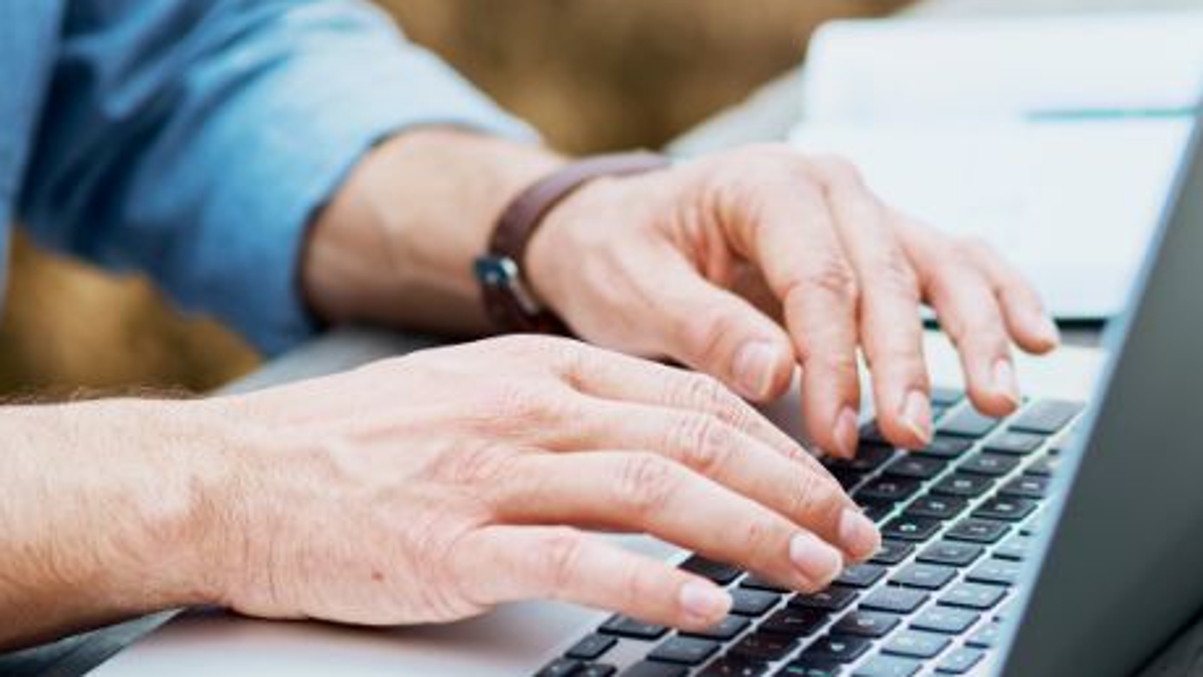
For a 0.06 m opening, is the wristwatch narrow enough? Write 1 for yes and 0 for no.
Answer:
1
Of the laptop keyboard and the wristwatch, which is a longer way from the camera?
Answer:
the wristwatch
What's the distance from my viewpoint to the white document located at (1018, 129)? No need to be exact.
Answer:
1.4 m
